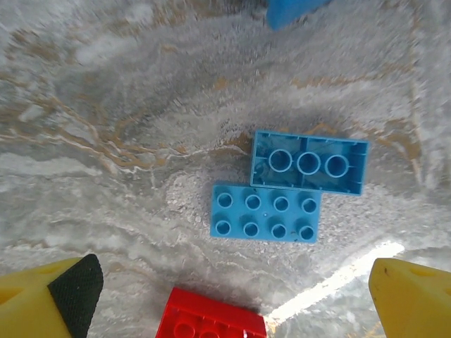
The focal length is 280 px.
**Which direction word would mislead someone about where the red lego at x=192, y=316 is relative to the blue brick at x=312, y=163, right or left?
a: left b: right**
b: right

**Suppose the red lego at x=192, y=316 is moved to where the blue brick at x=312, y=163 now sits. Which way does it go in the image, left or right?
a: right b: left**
a: right

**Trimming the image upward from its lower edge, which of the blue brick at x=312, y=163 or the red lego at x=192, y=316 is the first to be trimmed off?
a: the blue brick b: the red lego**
b: the red lego

